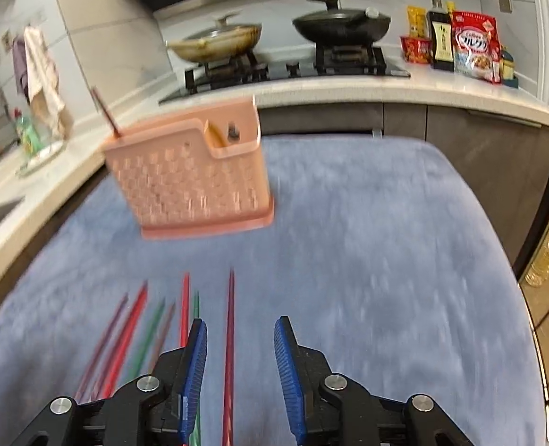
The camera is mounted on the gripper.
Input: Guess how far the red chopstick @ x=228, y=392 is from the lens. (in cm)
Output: 20.1 centimeters
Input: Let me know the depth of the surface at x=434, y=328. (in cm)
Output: 21.9 centimeters
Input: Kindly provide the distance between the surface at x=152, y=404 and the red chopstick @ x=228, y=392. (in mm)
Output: 162 millimeters
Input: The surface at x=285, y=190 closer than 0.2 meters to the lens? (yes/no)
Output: no
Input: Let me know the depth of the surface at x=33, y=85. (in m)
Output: 0.613 meters
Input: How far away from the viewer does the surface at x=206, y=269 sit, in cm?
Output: 31.2 centimeters
